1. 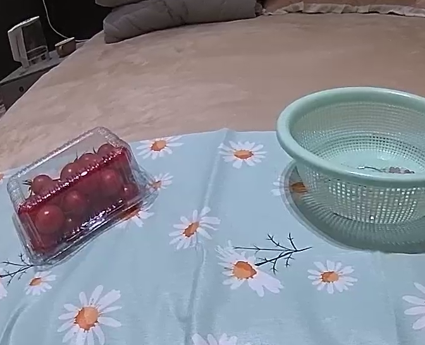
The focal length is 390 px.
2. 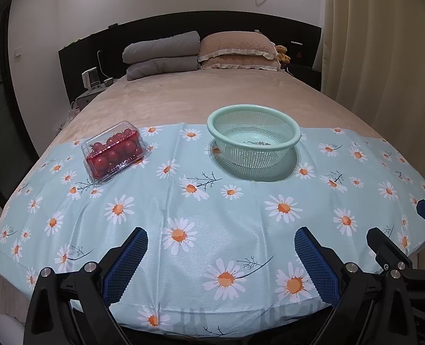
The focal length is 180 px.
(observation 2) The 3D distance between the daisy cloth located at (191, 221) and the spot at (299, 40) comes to 2163 mm.
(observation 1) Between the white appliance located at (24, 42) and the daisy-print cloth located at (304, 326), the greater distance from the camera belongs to the white appliance.
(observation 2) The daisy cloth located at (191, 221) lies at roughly 291 mm from the camera.
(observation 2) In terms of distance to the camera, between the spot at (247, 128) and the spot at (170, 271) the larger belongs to the spot at (247, 128).
